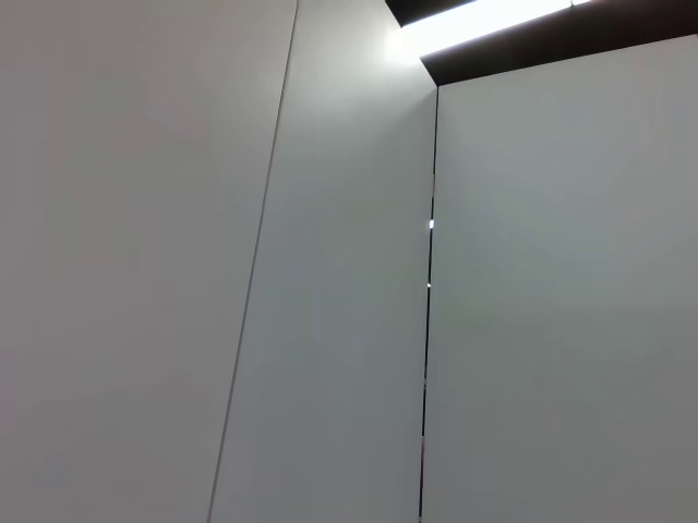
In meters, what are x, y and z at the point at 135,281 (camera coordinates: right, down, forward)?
(-0.148, 0.012, 0.479)

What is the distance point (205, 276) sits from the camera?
0.544 m

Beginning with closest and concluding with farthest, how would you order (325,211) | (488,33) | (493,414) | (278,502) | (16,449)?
(16,449), (278,502), (325,211), (493,414), (488,33)

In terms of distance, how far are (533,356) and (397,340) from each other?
0.574 feet

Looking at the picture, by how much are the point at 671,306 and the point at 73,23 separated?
695 mm

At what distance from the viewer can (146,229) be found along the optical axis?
49.2 centimetres

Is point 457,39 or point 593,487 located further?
point 457,39

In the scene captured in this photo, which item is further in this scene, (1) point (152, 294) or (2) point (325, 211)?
(2) point (325, 211)

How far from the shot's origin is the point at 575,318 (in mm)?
844

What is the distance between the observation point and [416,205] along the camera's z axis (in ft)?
3.158

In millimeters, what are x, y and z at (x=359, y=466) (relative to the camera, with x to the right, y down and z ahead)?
(19, 224, 736)

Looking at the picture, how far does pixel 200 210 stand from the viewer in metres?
0.544

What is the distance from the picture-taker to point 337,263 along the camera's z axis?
74.0 cm

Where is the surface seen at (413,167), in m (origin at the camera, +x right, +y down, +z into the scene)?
(0.105, -0.142, 0.968)

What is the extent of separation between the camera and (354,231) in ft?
2.571

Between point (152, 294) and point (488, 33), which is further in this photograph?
point (488, 33)

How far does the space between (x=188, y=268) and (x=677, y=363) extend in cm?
56.8

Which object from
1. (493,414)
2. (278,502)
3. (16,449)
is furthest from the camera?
(493,414)

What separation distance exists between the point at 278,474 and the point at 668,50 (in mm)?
762

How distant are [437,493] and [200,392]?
1.463 ft

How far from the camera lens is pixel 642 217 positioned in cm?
84.6

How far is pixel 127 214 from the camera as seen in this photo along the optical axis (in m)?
0.477

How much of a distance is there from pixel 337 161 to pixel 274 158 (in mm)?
130
